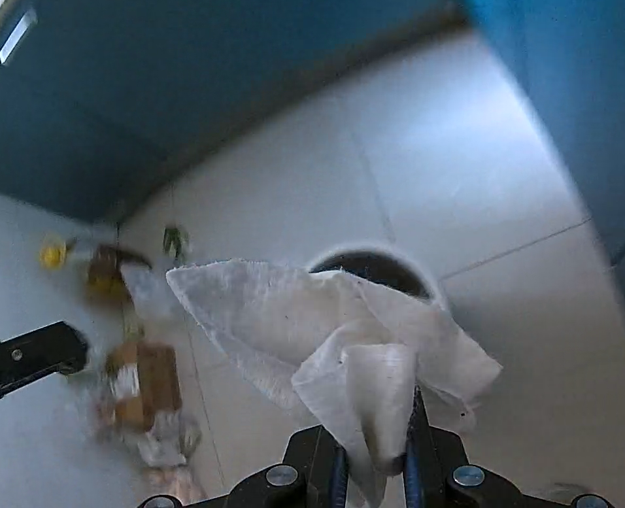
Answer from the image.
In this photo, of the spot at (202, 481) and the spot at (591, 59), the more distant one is the spot at (202, 481).
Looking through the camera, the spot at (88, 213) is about 1.177 m away.
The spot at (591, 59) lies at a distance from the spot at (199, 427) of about 1.055 m.
